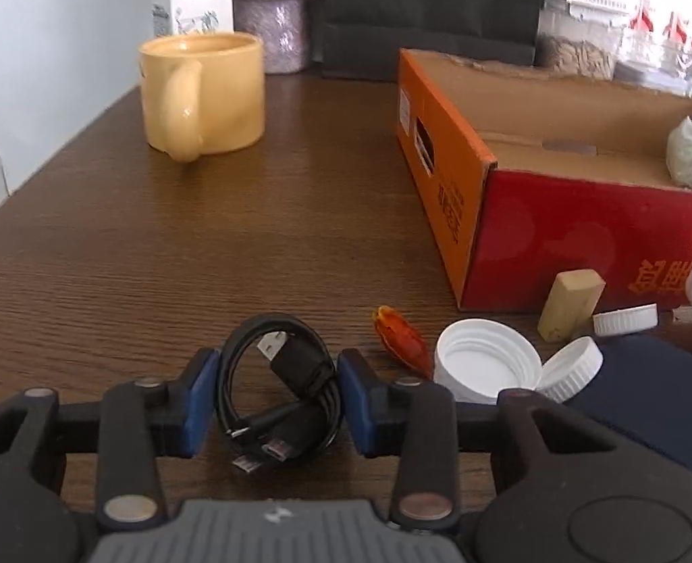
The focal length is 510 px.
Tell me how far into the scene the point at (x=306, y=521) sits, measured from the camera. No need to be exact.
Answer:
The z-distance from the camera to the point at (x=306, y=521) is 6 centimetres.
What's the range from the camera to the orange wrapper at pixel (x=401, y=337)? No need to be exact.
Answer:
Looking through the camera, the orange wrapper at pixel (x=401, y=337) is about 19 centimetres away.
Estimate the distance from the camera to the dark pouch at pixel (x=668, y=407). No need to be exact.
Answer:
From the lens, the dark pouch at pixel (x=668, y=407) is about 14 centimetres away.
For this image, determine the depth of the cork-like block at pixel (x=570, y=303). No need to be exact.
Answer:
The distance from the camera to the cork-like block at pixel (x=570, y=303) is 20 centimetres.
